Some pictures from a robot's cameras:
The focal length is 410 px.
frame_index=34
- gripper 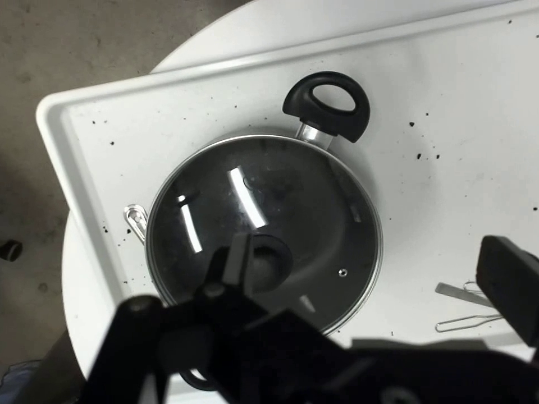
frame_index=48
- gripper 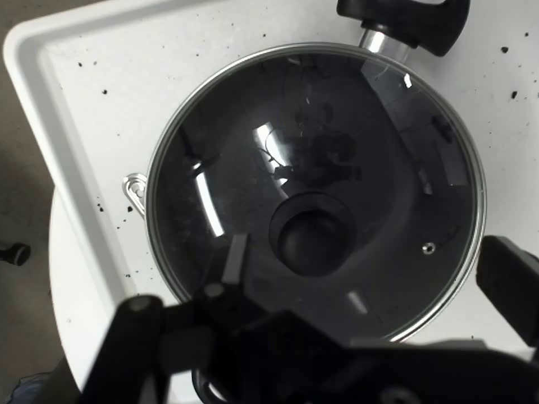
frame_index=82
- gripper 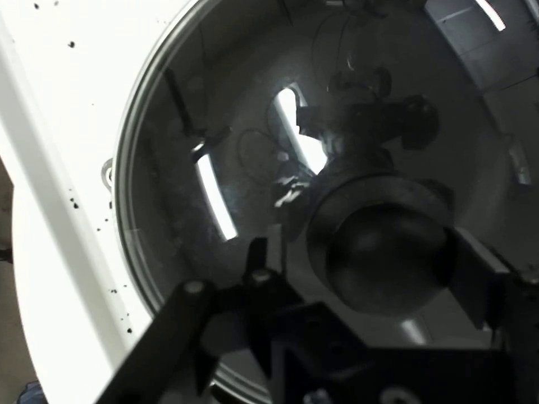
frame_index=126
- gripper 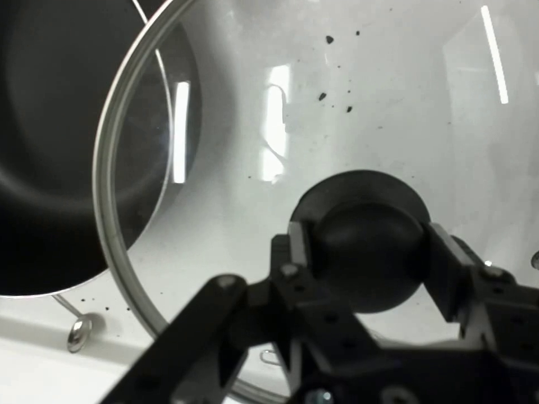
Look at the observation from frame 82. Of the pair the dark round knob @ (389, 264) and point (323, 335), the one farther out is the dark round knob @ (389, 264).
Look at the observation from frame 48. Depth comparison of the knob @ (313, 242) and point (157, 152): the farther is point (157, 152).
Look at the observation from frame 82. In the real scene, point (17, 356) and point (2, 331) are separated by 103 millimetres, point to point.
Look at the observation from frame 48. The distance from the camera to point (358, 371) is 78 millimetres.
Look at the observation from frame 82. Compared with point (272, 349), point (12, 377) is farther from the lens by 1359 millimetres.
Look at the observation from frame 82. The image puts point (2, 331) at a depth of 1397 millimetres.
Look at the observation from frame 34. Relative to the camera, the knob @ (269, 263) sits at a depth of 381 millimetres.
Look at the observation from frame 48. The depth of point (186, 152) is 355 millimetres.
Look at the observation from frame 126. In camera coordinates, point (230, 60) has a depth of 319 millimetres.
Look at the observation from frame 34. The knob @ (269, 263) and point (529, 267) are 269 millimetres apart.
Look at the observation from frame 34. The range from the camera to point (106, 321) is 614 millimetres.
